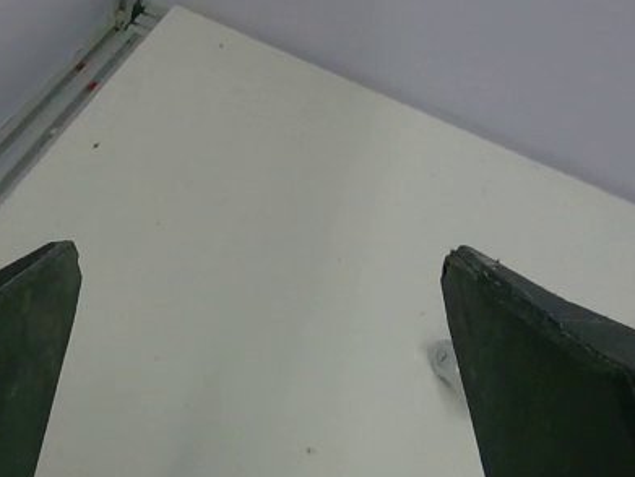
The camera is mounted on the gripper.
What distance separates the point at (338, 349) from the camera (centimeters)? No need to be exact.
52 cm or so.

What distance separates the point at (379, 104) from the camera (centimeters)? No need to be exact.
78 cm or so.

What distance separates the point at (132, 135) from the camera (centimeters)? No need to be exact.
59 cm or so.

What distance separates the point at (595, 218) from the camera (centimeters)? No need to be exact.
79 cm or so.

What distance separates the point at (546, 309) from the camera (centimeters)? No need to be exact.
11 cm or so.

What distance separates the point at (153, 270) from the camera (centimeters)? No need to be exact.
50 cm or so.

